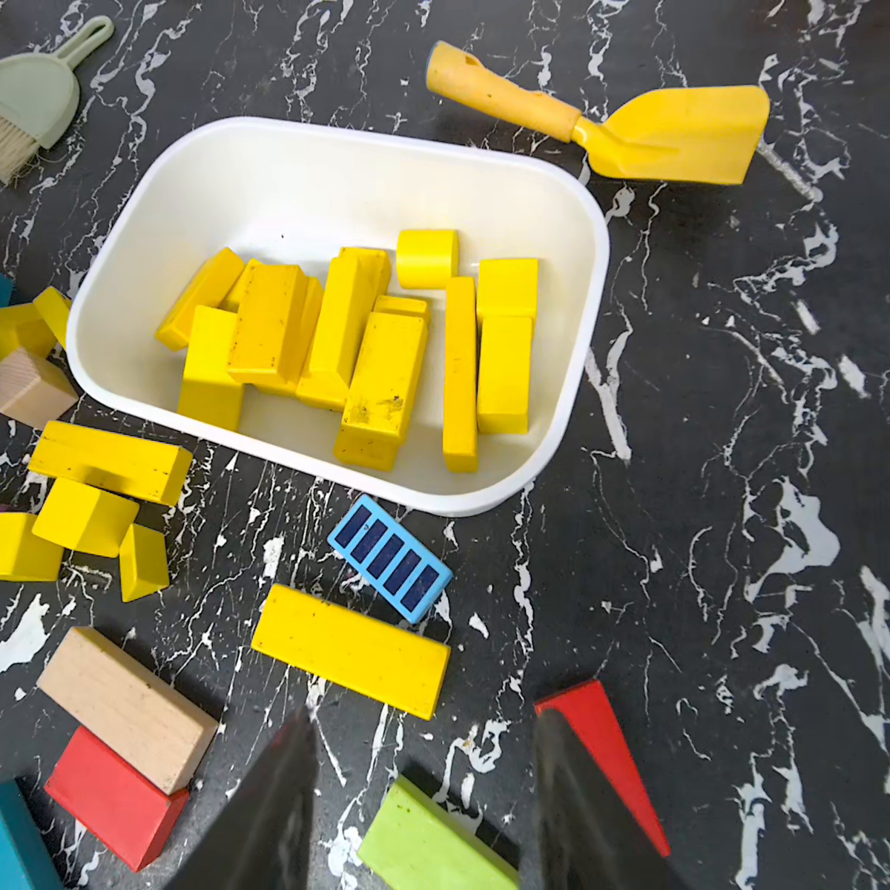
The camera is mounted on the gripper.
Q1. To stop the red block at [98, 786] from being pushed sideways into the yellow block at [370, 656], which side of the red block at [98, 786] should a stopper go on, right or left, as the camera sees it?
A1. right

Q2. Which of the two gets the larger horizontal pixel coordinate, the yellow block at [370, 656] or the red block at [98, 786]?
A2. the yellow block

